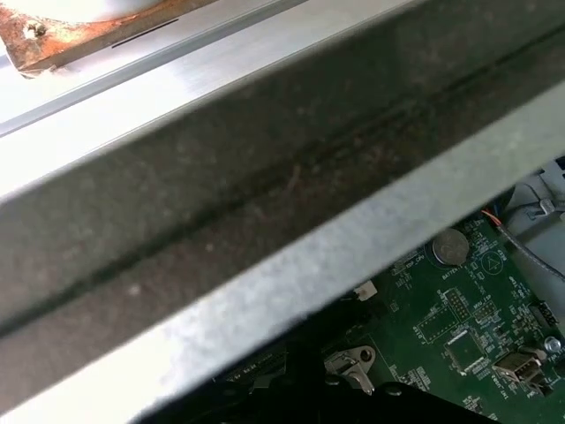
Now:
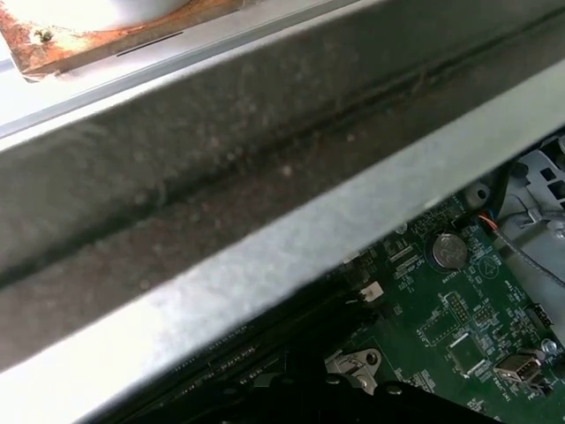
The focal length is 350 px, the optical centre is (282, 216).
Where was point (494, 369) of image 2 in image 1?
[493, 367]
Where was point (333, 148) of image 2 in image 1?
[188, 261]
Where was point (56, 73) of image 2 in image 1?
[52, 68]
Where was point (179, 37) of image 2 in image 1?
[174, 24]
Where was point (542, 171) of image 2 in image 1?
[557, 160]
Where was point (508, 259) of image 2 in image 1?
[514, 255]
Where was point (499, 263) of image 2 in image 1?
[504, 258]
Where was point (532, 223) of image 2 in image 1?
[544, 214]
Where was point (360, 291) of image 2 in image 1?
[354, 290]
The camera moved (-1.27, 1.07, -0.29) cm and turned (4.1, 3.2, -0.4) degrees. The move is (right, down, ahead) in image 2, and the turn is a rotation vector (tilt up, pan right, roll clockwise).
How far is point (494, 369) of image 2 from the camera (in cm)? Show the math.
Same point in image 1: (493, 367)
Lens distortion: small
Corrected for the turn = (493, 367) rotated by (-4.1, -3.2, 0.4) degrees = (473, 394)
Parallax in y = 394 - 369 = 25 px
Pixels from centre = 394 - 216 = 178 px
Depth = (focal length * move down - pixels from centre * move ahead) / parallax = (350 * 1.07 - 178 * (-0.29)) / 25 = (374.5 - (-51.62)) / 25 = 426.12 / 25 = 17.0 cm
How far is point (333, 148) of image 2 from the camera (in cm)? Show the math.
Same point in image 1: (188, 261)
Lens distortion: small
Corrected for the turn = (188, 261) rotated by (-4.1, -3.2, 0.4) degrees = (165, 287)
Parallax in x = 165 - 333 = -168 px
Pixels from centre = 165 - 282 = -117 px
Depth = (focal length * move right - pixels from centre * move ahead) / parallax = (350 * (-1.27) - (-117) * (-0.29)) / (-168) = (-444.5 - 33.93) / (-168) = -478.43 / (-168) = 2.8 cm
